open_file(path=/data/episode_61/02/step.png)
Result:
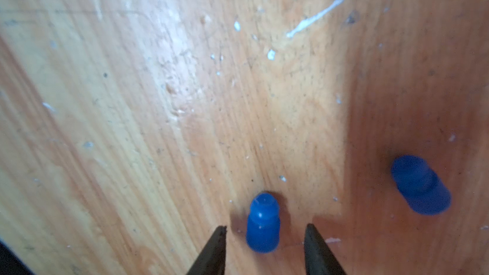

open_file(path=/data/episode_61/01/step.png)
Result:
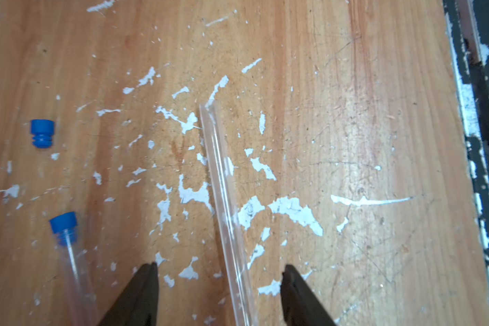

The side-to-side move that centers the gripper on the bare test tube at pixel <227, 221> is four millimetres to the right.
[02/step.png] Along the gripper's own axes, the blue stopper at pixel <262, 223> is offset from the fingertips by two millimetres to the left, twelve millimetres up and three millimetres back.
